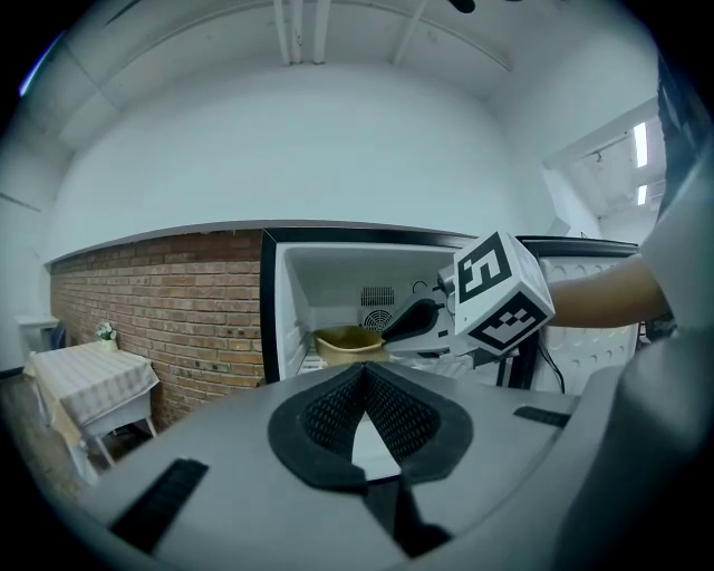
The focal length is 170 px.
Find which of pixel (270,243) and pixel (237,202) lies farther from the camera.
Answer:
pixel (237,202)
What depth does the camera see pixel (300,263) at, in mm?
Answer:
253mm
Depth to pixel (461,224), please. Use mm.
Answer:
751mm
